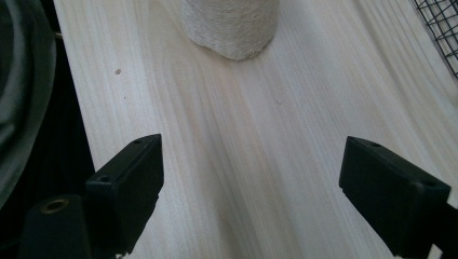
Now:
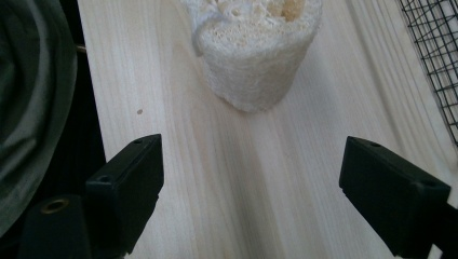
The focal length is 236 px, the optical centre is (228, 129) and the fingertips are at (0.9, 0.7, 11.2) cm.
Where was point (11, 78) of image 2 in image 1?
out of view
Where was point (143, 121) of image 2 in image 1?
[122, 81]
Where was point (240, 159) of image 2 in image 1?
[229, 110]
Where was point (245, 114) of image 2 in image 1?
[230, 64]
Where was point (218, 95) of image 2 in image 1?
[200, 44]
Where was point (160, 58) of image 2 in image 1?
[136, 16]
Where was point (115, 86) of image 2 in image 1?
[89, 48]
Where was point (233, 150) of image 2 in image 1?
[221, 102]
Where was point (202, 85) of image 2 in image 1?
[183, 39]
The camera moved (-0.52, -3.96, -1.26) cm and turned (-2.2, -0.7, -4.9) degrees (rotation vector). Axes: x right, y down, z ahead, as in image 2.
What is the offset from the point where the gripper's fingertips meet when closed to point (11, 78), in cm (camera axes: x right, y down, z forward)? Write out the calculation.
Same point in image 1: out of view, so can't triangulate
Estimated depth ~ 22.6 cm
Right of the camera ~ -21.0 cm
Down from the camera ~ -5.0 cm
From the fingertips = (right, down, depth) - fingertips = (-21.0, -5.0, 22.6) - (0.9, 0.7, 11.2) = (-21.9, -5.7, 11.4) cm
Is that point where the fingertips would close? no
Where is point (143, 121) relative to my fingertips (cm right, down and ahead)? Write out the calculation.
Same point in image 1: (122, 81)
Lens distortion: small
Corrected for the turn = (122, 81) rotated by (2.2, 0.7, 4.9) degrees = (129, 63)
Shift in y = 63 - 121 = -58 px
Pixels from centre = 63 - 129 = -66 px
Depth = (focal length * move down - pixels from centre * move ahead) / shift = (236 * (-3.96) - (-66) * (-1.26)) / (-58) = (-934.56 - 83.16) / (-58) = -1017.72 / (-58) = 17.5 cm
Right of the camera = (x - centre x) * depth / focal length = (143 - 228) * 17.5 / 236 = -6.3 cm
Down from the camera = (y - centre y) * depth / focal length = (121 - 129) * 17.5 / 236 = -0.6 cm
From the fingertips = (right, down, depth) - fingertips = (-6.3, -0.6, 17.5) - (0.9, 0.7, 11.2) = (-7.2, -1.3, 6.3) cm
Is that point where the fingertips would close? no
